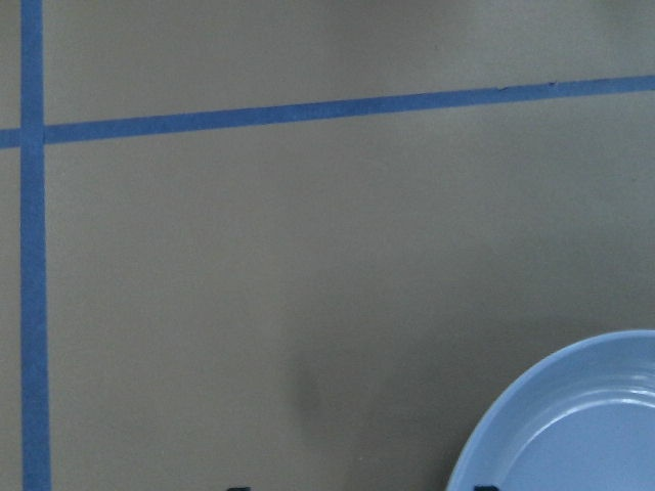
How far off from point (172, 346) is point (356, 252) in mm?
94

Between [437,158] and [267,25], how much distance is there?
4.60 inches

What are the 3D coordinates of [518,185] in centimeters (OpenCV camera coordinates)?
(10.0, -3.2, 24.8)

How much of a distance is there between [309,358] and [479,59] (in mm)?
190

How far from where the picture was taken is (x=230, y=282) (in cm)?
21.7

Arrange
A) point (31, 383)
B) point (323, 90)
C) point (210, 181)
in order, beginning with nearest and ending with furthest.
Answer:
point (31, 383)
point (210, 181)
point (323, 90)

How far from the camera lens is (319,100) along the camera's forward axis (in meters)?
0.249

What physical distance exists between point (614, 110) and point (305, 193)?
18.5cm

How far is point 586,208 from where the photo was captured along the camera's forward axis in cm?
25.0

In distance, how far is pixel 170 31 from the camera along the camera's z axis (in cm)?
25.0

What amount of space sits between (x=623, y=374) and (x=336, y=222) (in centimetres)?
14.9

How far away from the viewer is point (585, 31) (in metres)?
0.282

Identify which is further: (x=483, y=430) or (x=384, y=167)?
(x=384, y=167)

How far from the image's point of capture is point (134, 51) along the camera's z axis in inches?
9.60

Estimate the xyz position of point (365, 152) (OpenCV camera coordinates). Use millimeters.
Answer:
(20, -49, 243)

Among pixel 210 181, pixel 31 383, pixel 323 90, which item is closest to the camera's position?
pixel 31 383

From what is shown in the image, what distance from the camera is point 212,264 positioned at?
0.716ft

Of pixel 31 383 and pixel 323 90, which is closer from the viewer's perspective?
pixel 31 383

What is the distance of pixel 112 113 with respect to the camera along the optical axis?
0.233 meters

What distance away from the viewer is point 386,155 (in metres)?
0.244

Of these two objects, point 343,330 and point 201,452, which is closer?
point 201,452

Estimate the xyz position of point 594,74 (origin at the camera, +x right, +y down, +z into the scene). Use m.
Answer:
(0.154, -0.101, 0.274)

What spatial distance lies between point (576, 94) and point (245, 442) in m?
0.253
